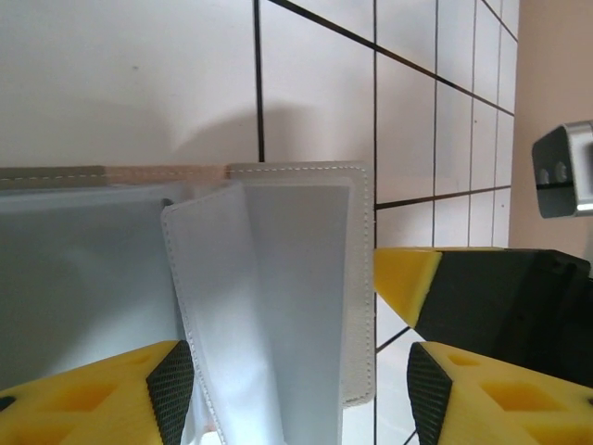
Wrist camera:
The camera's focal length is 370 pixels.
what depth is the point at (259, 296) at
A) 53 mm B) 32 mm C) 86 mm D) 139 mm
Answer: D
How far away from the viewer does the point at (177, 22) sit?
A) 58 mm B) 128 mm
Answer: B
Kindly provide the distance between the point at (571, 294) and the point at (424, 261).
A) 386 mm B) 56 mm C) 106 mm D) 202 mm
Answer: B
The point at (424, 261) — depth?
A) 74 mm B) 156 mm
Answer: B
